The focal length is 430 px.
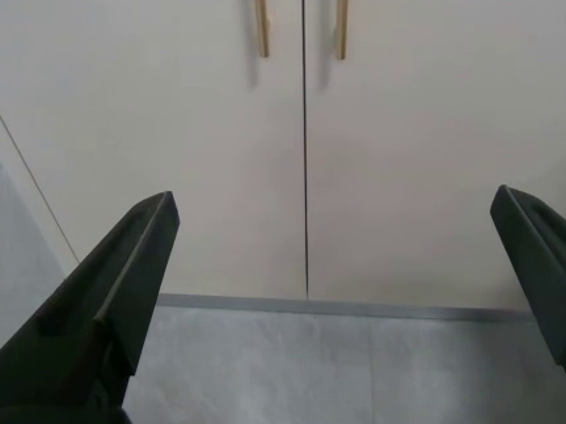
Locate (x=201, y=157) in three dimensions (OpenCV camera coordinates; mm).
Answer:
(-104, -69, 553)

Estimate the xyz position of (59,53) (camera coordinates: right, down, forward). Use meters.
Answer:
(-0.245, -0.175, 0.482)

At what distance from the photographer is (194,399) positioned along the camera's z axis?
719mm

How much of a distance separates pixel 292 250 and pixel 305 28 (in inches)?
12.80

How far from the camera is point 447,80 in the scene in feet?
1.467

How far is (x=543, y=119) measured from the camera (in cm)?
46.2

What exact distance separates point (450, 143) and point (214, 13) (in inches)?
11.70

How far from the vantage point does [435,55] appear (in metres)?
0.432

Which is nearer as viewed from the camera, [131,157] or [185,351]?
[131,157]

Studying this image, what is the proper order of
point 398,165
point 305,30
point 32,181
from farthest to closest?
point 32,181 → point 398,165 → point 305,30

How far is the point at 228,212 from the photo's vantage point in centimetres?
60.9

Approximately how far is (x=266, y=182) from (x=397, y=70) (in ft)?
0.711

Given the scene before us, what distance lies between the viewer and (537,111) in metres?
0.457

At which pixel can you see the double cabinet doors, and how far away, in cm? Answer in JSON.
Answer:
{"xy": [307, 126], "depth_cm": 50.5}

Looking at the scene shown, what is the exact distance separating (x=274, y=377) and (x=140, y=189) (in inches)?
15.48

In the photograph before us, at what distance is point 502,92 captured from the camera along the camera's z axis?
44.8cm

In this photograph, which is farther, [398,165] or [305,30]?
[398,165]

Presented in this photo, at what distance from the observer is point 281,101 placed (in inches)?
19.18
